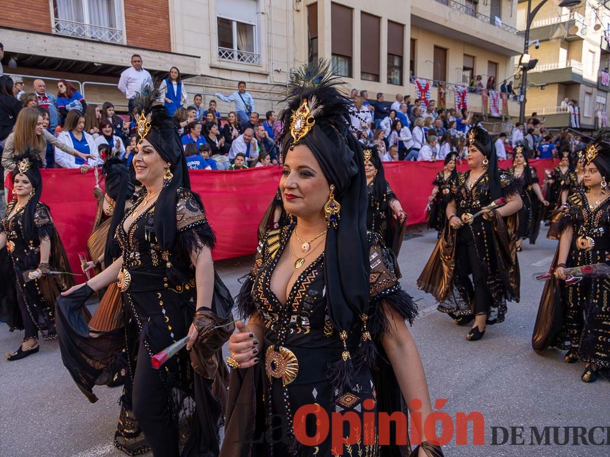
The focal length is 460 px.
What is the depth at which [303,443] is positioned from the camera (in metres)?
1.88

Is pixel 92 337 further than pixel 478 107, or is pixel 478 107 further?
pixel 478 107

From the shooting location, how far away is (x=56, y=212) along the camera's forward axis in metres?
6.31

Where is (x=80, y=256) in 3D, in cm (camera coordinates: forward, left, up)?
(573, 281, -35)

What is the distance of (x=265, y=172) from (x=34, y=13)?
7.43 metres

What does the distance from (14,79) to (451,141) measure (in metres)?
12.3

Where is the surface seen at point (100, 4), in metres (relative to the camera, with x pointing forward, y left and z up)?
(12.16, 5.43, 5.95)

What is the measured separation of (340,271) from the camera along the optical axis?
5.88 ft

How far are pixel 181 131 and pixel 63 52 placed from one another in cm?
383

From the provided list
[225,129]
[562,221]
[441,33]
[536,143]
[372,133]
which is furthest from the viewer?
[441,33]

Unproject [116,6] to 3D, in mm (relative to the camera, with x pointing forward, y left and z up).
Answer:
(12336, 5075, 5973)

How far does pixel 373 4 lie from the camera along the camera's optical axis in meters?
18.5

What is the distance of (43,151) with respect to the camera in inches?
257

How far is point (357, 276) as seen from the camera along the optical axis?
69.9 inches

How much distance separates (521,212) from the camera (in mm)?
8620

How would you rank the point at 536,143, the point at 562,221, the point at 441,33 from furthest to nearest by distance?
the point at 441,33
the point at 536,143
the point at 562,221

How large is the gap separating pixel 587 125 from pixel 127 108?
36892mm

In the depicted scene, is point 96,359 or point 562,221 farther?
point 562,221

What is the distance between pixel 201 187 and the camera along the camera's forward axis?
772 centimetres

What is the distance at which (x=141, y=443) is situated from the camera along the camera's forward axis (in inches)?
126

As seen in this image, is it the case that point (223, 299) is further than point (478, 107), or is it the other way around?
point (478, 107)

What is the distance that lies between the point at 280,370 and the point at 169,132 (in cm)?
176

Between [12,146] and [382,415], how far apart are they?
6475 millimetres
